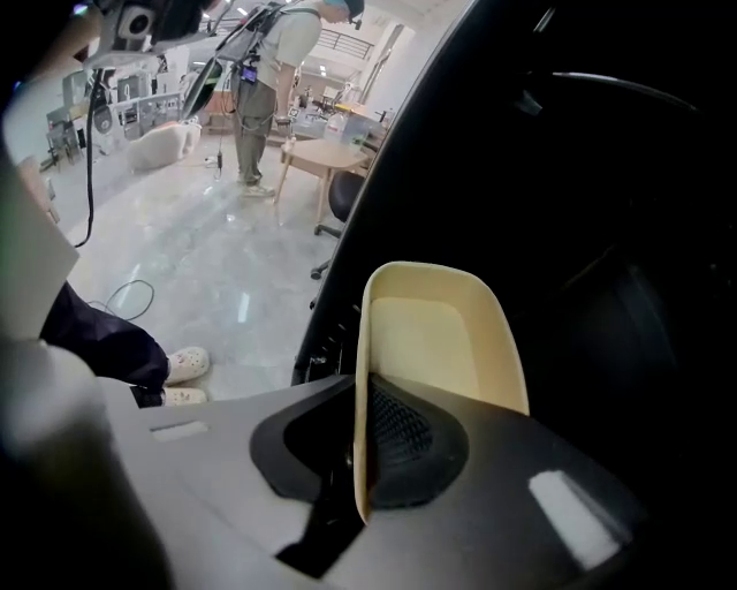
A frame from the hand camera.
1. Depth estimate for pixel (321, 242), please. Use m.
1.132 m
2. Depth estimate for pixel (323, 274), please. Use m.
0.973 m
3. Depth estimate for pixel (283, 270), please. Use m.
0.910 m
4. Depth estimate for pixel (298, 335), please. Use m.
0.756 m
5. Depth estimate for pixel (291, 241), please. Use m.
1.044 m
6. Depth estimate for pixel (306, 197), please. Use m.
1.382 m
